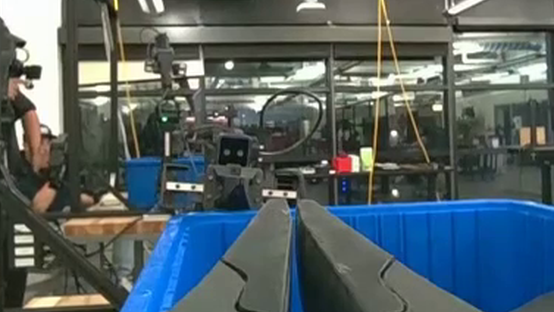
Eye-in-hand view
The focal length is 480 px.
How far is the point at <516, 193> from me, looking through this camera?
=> approximately 4.91 m
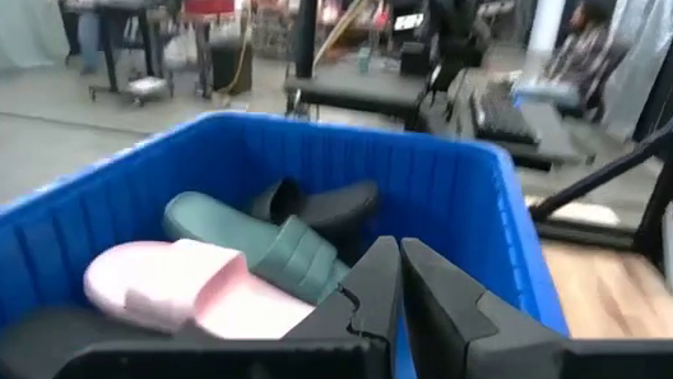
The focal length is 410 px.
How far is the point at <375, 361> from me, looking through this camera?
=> approximately 0.04 m
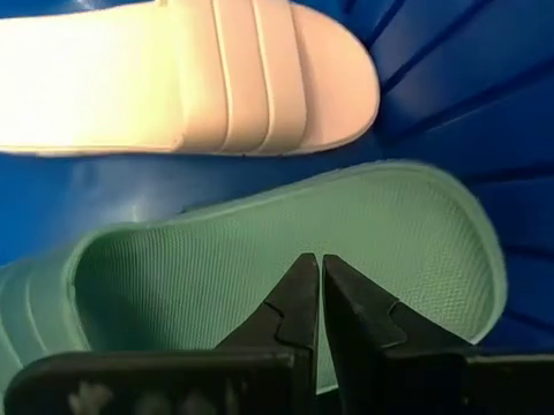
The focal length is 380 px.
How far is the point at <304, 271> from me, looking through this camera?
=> approximately 0.09 m
